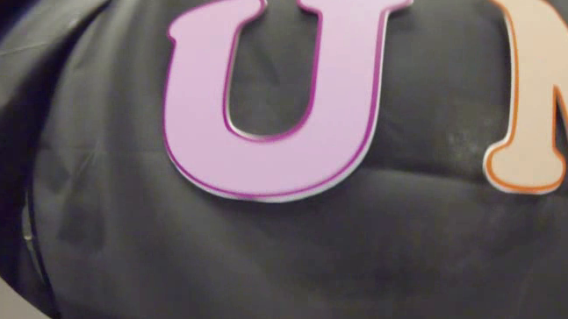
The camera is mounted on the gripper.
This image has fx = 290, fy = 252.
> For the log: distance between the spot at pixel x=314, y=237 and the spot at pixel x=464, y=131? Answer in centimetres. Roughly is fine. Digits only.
20
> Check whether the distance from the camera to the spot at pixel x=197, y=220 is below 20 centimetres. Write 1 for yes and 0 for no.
0
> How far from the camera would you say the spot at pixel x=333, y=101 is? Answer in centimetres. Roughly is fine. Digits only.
29
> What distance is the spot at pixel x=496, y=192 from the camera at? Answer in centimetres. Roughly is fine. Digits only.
23
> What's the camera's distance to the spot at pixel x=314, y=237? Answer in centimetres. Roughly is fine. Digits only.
30
